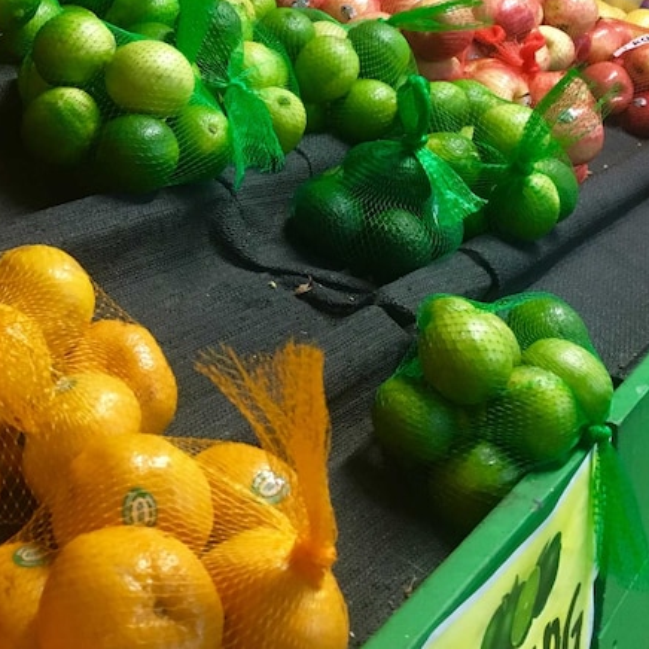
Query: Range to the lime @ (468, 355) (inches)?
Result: It's about 33.8 inches away.
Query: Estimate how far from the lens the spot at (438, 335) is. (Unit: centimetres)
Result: Roughly 87.1 centimetres from the viewpoint.
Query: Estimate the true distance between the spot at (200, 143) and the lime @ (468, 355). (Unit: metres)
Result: 0.278 metres or so.
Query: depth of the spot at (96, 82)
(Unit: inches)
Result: It's 41.4 inches away.
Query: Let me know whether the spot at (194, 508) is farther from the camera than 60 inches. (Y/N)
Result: N
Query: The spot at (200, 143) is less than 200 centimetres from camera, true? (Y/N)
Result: Y
